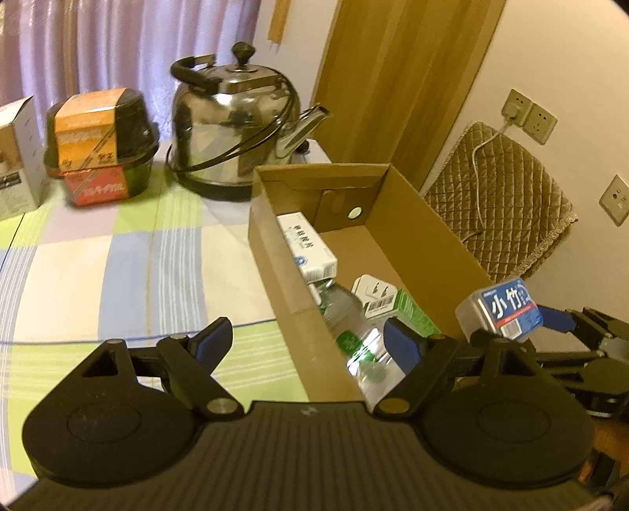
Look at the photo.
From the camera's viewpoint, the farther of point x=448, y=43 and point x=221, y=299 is point x=448, y=43.
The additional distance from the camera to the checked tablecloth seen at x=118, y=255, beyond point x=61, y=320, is 0.089 m.
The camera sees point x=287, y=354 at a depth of 0.327 m.
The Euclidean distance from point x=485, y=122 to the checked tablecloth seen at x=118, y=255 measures 0.954 m.
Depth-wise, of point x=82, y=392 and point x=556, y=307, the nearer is point x=82, y=392.
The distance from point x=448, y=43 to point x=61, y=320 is 0.996 m.
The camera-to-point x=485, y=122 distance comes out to 0.700 m.
